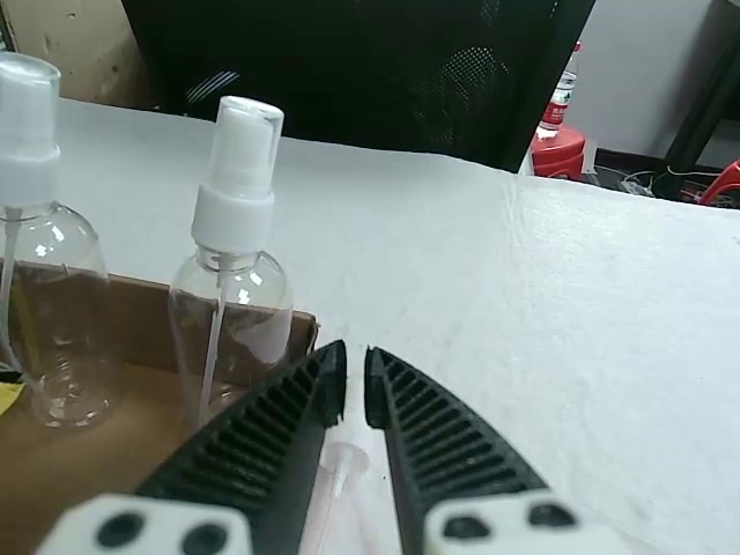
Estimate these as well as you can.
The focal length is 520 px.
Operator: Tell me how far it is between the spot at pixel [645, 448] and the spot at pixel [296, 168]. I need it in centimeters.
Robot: 30 centimeters
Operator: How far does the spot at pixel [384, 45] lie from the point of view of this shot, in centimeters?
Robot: 50 centimeters
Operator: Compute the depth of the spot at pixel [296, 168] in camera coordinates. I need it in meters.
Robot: 0.41 meters
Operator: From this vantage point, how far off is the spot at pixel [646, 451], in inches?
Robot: 10 inches
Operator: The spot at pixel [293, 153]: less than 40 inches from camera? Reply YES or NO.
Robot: YES
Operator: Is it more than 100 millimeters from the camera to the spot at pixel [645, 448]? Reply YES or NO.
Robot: YES
